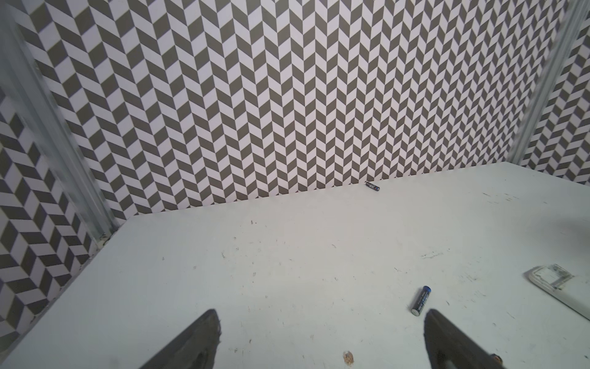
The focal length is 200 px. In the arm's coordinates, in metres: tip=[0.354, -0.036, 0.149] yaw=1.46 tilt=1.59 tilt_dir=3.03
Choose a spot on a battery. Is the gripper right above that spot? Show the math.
Battery: at (418, 305)
Where the gripper would land: below the picture
Error right in the picture: about 0.119 m
Error up in the picture: about 0.112 m
Picture right, in the arm's axes = (cos(yaw), sin(yaw)) = (cos(1.46), sin(1.46)) = (0.111, 0.994)
Picture up, in the arm's axes = (-sin(yaw), cos(yaw)) = (-0.994, 0.111)
Move = error right * picture right + error up * picture up = 0.119 * (0.111, 0.994) + 0.112 * (-0.994, 0.111) = (-0.098, 0.131) m
Target = tip + move = (0.354, -0.036) + (-0.098, 0.131) = (0.256, 0.095) m
Distance to move = sqrt((-0.098)^2 + 0.131^2) = 0.164 m
Lined up (within 0.02 m)? 0.164 >= 0.02, so no
